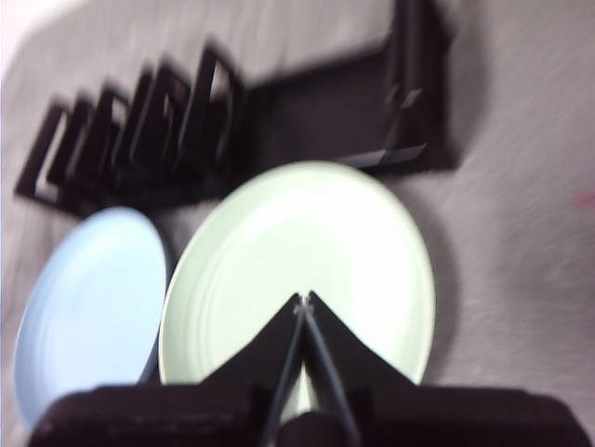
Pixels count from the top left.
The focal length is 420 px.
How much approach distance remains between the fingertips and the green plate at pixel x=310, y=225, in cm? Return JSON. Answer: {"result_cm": 17.2}
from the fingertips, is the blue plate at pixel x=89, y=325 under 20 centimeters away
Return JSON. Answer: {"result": false}
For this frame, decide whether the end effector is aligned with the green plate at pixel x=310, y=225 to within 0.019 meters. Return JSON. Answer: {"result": false}
